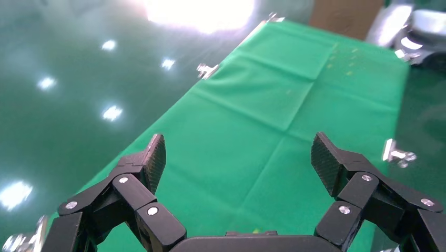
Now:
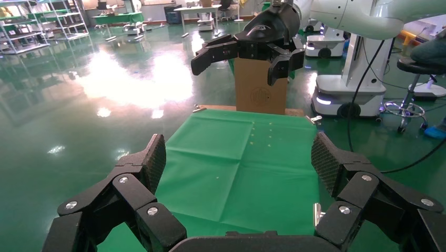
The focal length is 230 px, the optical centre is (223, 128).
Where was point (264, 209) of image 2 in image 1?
[332, 132]
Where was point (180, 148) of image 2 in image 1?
[252, 55]
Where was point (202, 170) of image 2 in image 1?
[273, 82]
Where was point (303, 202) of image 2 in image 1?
[377, 134]
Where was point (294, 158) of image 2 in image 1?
[374, 92]
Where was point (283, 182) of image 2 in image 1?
[357, 112]
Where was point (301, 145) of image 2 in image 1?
[385, 80]
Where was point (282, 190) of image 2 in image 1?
[355, 120]
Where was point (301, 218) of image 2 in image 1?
[370, 150]
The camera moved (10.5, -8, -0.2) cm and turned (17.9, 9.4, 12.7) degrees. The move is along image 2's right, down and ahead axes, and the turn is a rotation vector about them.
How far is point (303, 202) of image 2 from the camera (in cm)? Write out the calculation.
Match in image 1: (377, 134)
Lens distortion: small
Without the rotation = (377, 134) rotated by (-17.9, -9.4, -12.7) degrees = (337, 175)
Disparity in x = 337 - 303 = 34 px
Pixels from centre = 337 - 223 = 114 px
Depth = (focal length * move right - pixels from centre * move ahead) / disparity = (230 * 10.5 - 114 * (-0.2)) / 34 = (2415 - (-22.8)) / 34 = 2437.8 / 34 = 71.7 cm
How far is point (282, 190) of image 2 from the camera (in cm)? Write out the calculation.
Match in image 1: (355, 120)
Lens distortion: small
Without the rotation = (355, 120) rotated by (-17.9, -9.4, -12.7) degrees = (314, 167)
Disparity in x = 314 - 282 = 32 px
Pixels from centre = 314 - 223 = 91 px
Depth = (focal length * move right - pixels from centre * move ahead) / disparity = (230 * 10.5 - 91 * (-0.2)) / 32 = (2415 - (-18.2)) / 32 = 2433.2 / 32 = 76.0 cm
